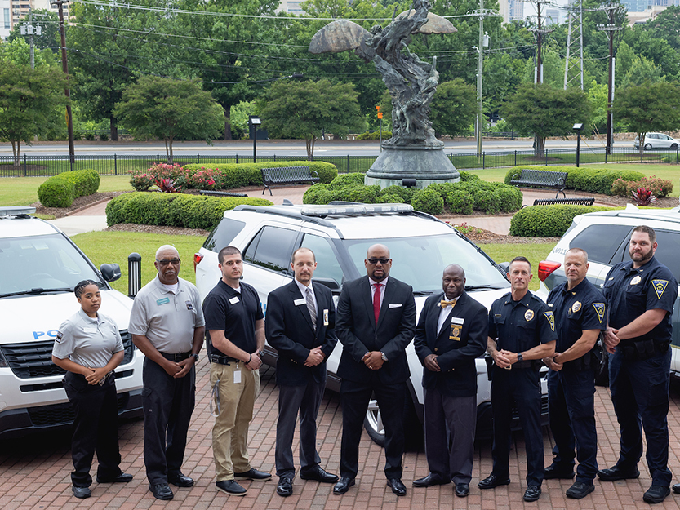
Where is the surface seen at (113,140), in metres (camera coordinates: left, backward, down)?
(17.20, -67.84, -8.73)

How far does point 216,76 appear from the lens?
65.9m

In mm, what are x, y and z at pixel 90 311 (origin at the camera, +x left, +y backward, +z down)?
(1675, -6015, 380)

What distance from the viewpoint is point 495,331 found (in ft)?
19.1

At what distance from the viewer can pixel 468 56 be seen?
70.6 metres

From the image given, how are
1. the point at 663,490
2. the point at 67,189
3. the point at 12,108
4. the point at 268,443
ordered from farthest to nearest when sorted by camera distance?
the point at 12,108, the point at 67,189, the point at 268,443, the point at 663,490

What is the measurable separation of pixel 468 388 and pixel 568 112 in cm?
4580

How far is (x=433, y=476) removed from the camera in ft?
19.7

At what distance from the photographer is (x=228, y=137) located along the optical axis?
7074 centimetres

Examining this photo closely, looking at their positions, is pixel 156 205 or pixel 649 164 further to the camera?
pixel 649 164

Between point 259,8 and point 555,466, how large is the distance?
6518 cm

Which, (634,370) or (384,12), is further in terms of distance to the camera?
(384,12)

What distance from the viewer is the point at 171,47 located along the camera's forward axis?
65.5 meters

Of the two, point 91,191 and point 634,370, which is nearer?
point 634,370

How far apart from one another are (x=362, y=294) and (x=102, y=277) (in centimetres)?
329

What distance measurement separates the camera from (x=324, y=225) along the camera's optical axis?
27.1ft

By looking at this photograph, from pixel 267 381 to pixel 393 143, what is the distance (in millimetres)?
17041

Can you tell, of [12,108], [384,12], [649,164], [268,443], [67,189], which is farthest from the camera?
[384,12]

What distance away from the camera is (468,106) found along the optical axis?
48350 mm

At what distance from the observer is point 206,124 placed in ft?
142

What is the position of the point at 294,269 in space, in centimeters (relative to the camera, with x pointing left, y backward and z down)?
(31, -592, 10)

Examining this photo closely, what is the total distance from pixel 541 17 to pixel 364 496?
58056mm

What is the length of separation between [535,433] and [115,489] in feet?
9.68
